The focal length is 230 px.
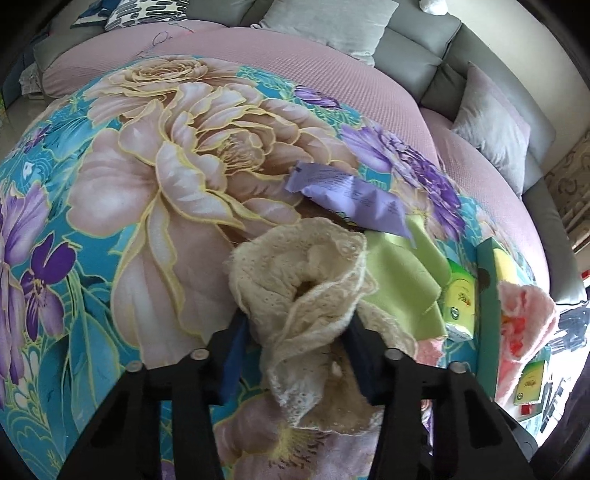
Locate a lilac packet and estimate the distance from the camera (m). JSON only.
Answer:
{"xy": [350, 196], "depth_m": 0.145}

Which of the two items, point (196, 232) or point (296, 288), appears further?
point (196, 232)

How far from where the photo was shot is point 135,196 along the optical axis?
0.125 meters

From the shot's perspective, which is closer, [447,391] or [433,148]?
[447,391]

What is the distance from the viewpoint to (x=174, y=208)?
0.133 meters

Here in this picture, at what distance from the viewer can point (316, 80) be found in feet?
0.981

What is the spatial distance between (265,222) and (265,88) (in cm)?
20.2

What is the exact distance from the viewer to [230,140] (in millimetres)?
169

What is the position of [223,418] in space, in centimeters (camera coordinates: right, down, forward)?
(-3.8, 8.7, 9.4)

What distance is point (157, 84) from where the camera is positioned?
6.89 inches

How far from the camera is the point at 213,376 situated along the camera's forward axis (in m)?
0.070

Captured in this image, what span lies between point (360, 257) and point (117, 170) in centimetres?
17.9

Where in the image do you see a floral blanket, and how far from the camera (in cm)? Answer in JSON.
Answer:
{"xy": [129, 207], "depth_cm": 12.2}

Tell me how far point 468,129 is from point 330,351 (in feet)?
2.566

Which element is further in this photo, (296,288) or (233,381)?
(296,288)

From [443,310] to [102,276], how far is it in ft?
0.774

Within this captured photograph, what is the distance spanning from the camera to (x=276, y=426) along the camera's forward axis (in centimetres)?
9.9

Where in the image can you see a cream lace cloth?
[302, 281]

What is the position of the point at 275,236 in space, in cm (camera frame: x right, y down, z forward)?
(-1.0, -1.0, 12.5)

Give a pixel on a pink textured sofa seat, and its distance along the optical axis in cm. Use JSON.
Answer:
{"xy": [295, 63], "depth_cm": 31.5}

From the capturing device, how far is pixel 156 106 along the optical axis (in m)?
0.158

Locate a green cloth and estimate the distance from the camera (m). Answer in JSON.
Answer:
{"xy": [402, 281], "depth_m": 0.130}
